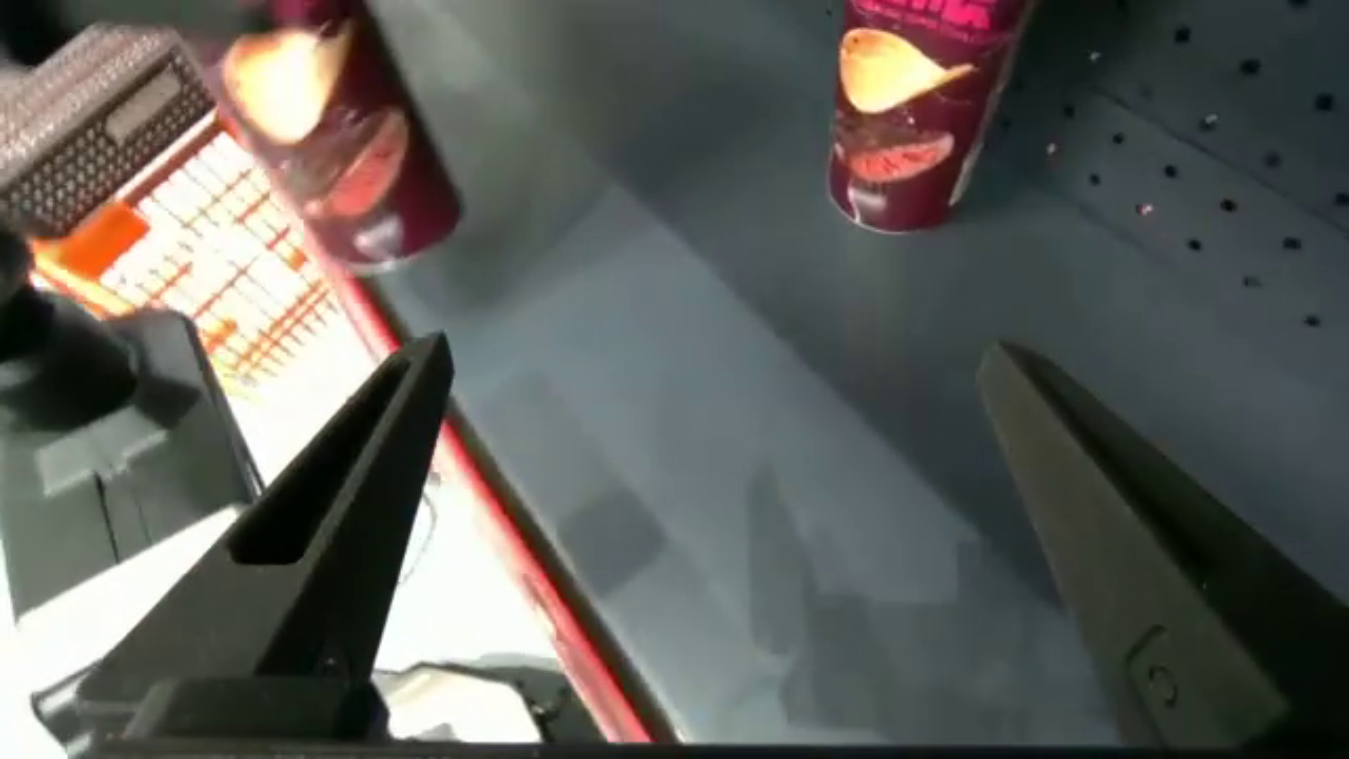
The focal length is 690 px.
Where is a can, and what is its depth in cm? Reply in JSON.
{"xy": [924, 49], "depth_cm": 24.9}
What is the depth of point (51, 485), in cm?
45.6
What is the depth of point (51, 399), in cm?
44.1
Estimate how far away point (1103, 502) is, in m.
0.087
